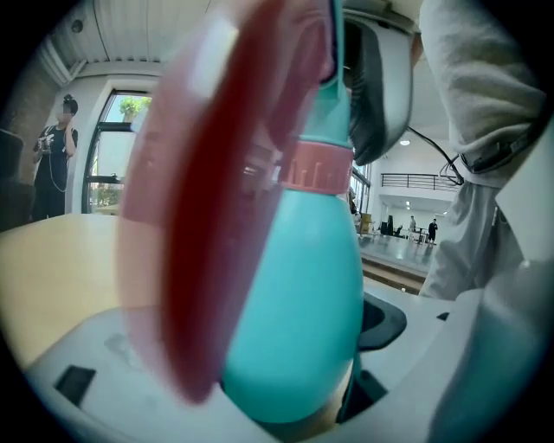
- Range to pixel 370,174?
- 606.1 cm
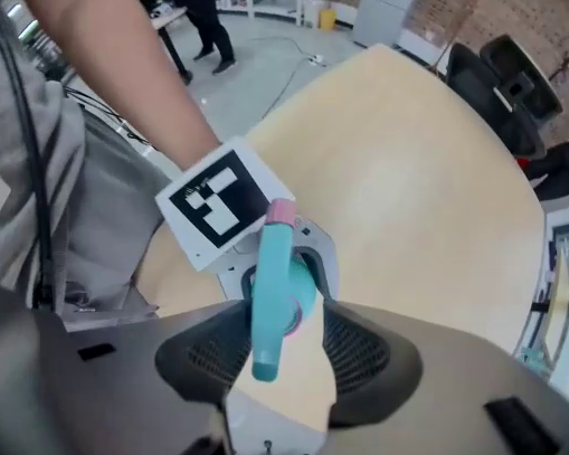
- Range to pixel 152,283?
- 27.5 cm
